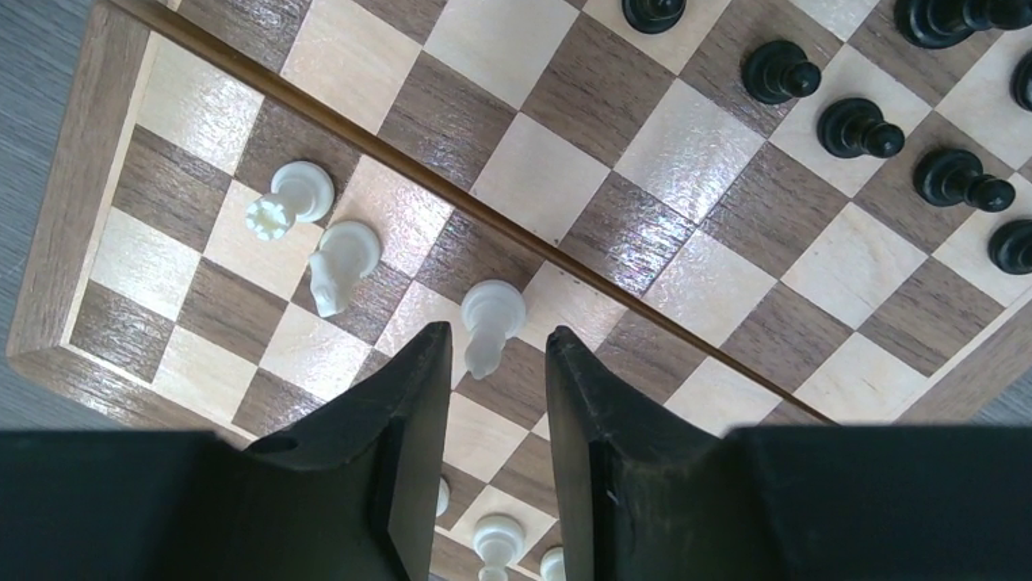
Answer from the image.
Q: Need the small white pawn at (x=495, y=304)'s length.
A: My estimate is 27 millimetres.
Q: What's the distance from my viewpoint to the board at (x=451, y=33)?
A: Somewhere near 154 millimetres.
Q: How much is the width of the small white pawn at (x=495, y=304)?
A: I'd say 17 millimetres.
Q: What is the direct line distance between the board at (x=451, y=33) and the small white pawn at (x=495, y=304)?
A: Roughly 76 millimetres in a straight line.
